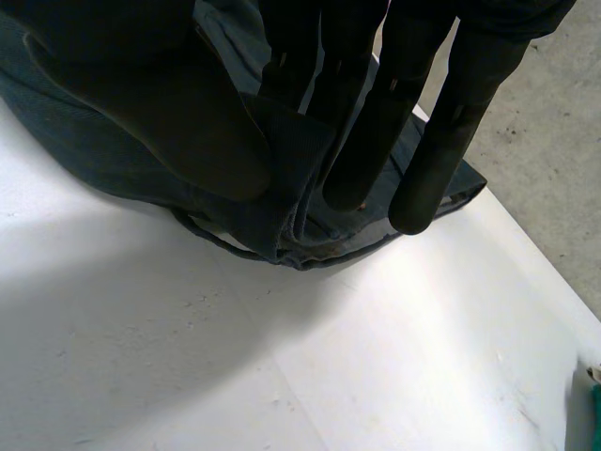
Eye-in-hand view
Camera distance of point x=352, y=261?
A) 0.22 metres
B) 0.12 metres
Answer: A
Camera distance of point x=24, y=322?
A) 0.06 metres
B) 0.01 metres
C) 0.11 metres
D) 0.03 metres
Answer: C
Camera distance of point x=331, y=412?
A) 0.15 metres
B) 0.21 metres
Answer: A
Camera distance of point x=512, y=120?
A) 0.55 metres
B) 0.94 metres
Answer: A
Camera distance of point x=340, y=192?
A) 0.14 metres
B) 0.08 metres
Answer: A
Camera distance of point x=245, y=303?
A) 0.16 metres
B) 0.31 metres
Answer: A
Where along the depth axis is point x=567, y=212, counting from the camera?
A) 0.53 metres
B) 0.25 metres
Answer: A
